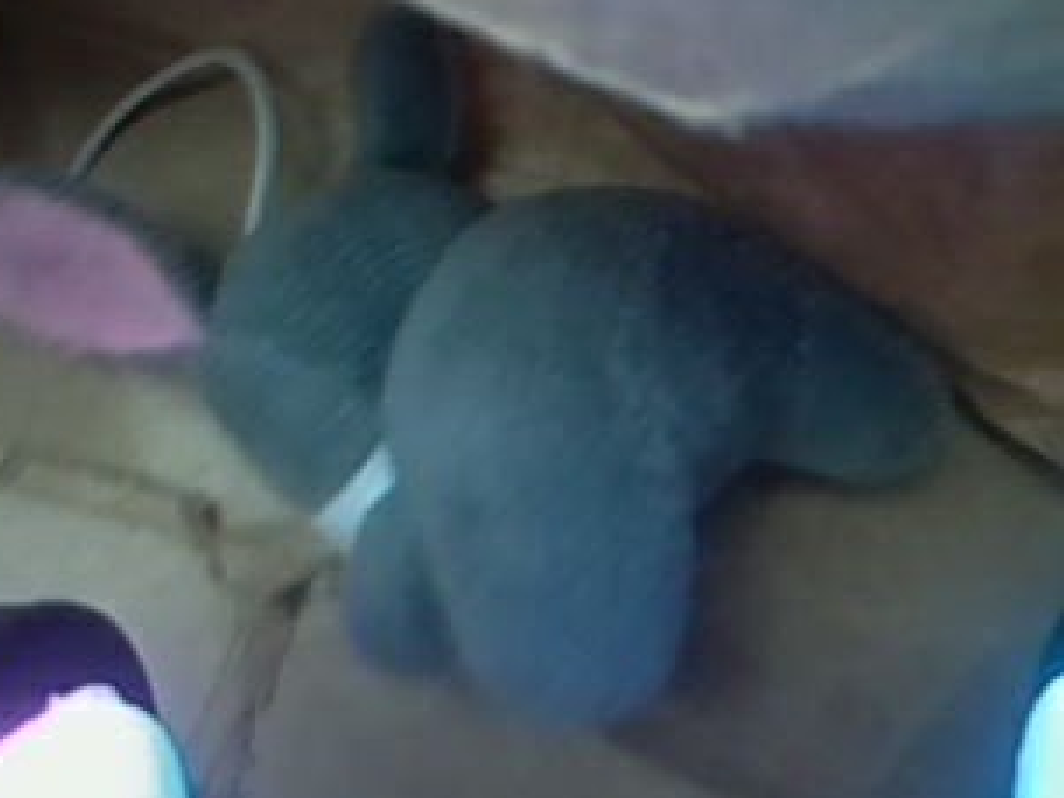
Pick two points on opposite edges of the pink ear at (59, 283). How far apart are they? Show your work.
Physical size ≈ 1.4 cm
Edge pixels: (37, 339), (92, 206)
Size in the image = √((92 − 37)² + (339 − 206)²) = 144 px
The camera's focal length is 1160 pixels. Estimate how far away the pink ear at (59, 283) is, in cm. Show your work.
Depth = focal length × physical size ÷ size in the image = 1160 × 1.4 ÷ 144 = 11.3 cm
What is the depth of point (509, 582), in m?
0.086
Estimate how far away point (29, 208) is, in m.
0.107
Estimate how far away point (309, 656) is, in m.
0.125
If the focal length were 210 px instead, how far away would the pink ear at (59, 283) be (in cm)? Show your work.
Depth = focal length × physical size ÷ size in the image = 210 × 1.4 ÷ 144 = 2.0 cm
